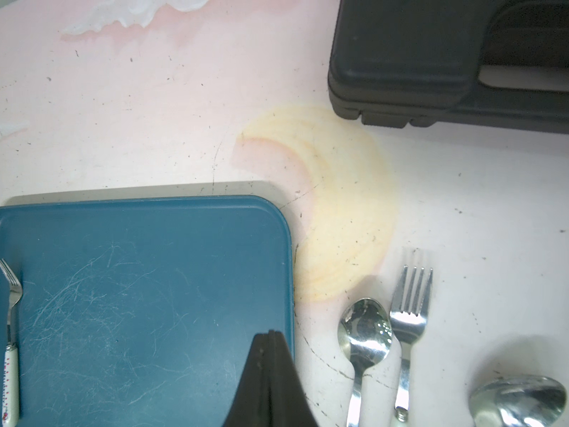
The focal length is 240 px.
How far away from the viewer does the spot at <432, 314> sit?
The spot at <432, 314> lies at roughly 17.7 cm from the camera.
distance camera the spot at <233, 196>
The spot at <233, 196> appears at a camera distance of 20.0 cm.
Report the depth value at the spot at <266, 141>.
From the lens, the spot at <266, 141> is about 20.3 cm away.
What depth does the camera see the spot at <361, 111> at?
The distance between the lens and the spot at <361, 111> is 16.6 cm.
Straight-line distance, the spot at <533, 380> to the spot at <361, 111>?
The spot at <361, 111> lies at a distance from the spot at <533, 380> of about 17.9 cm.
